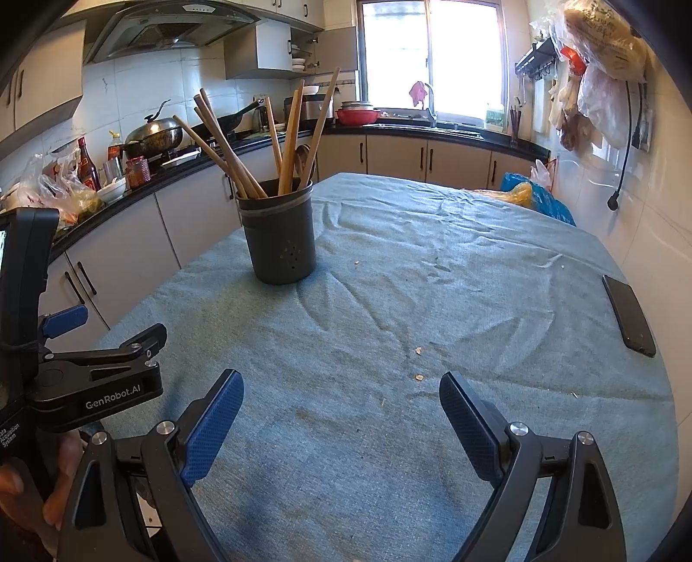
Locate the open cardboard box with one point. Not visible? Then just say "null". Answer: null
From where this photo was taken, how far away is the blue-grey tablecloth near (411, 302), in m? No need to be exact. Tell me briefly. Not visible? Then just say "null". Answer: 0.26 meters.
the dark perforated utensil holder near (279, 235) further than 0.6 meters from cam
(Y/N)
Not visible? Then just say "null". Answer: N
